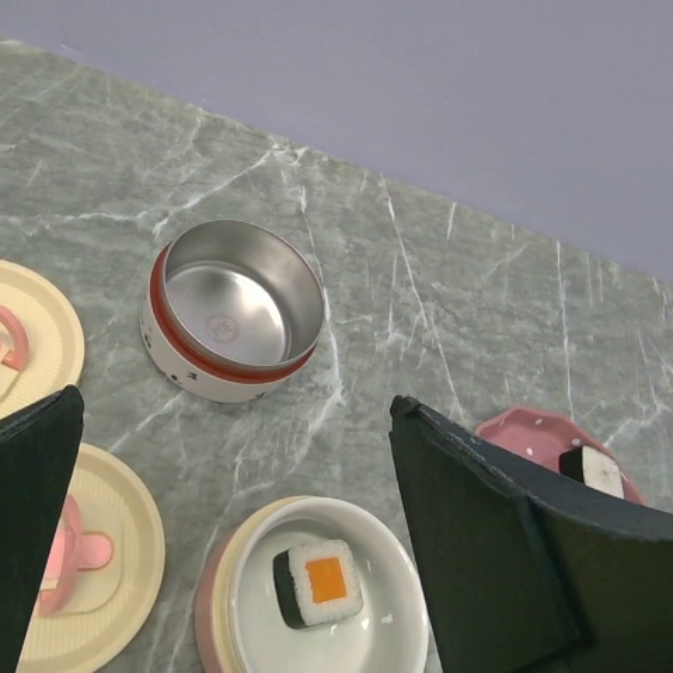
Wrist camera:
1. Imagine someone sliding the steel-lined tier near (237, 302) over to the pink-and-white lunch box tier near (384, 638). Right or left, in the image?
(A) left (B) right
(B)
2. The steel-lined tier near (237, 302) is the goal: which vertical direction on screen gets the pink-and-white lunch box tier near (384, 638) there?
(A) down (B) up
(B)
